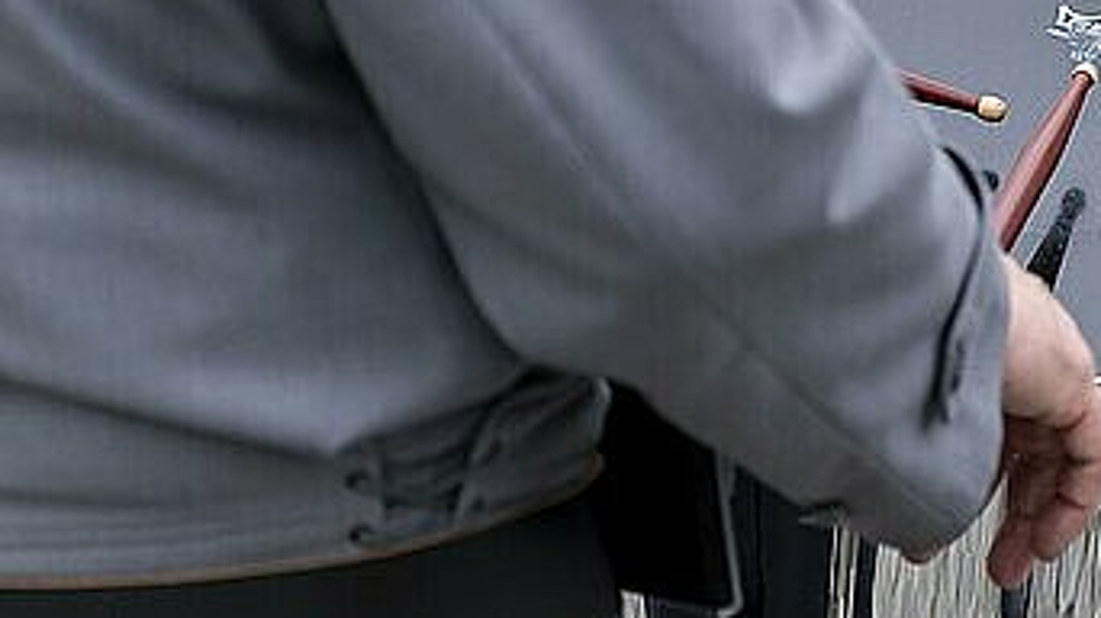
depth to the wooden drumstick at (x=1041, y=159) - 9.9ft
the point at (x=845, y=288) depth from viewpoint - 8.1ft
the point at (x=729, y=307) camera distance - 8.0ft
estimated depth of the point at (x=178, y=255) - 8.0ft
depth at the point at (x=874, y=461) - 8.3ft
